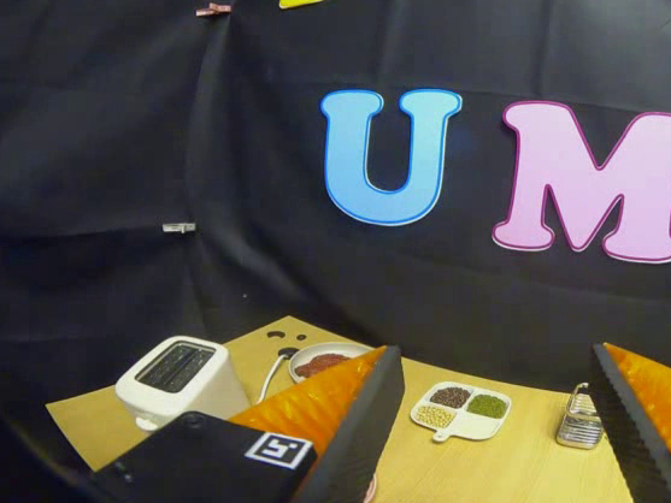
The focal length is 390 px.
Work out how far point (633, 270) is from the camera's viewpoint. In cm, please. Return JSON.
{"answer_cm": 53.6}
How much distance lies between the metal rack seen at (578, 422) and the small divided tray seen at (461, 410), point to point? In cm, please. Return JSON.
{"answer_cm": 20.1}
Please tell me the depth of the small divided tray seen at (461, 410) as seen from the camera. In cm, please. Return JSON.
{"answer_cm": 62.0}
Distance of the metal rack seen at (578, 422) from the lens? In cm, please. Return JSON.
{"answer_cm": 49.0}
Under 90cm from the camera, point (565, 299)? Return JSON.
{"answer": true}
